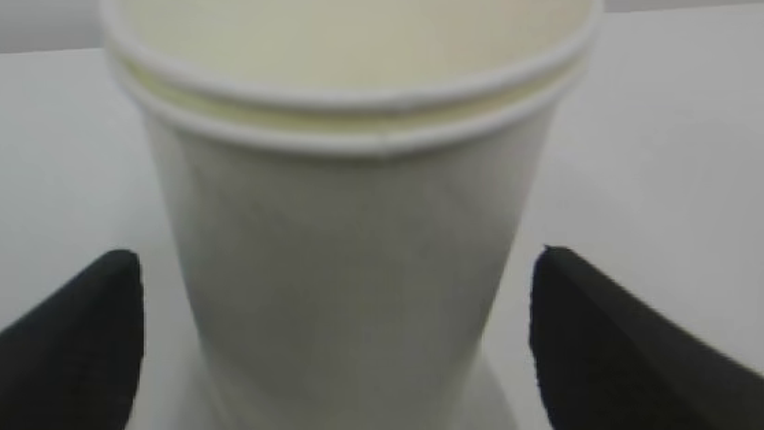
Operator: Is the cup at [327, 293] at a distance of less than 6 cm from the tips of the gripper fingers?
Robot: yes
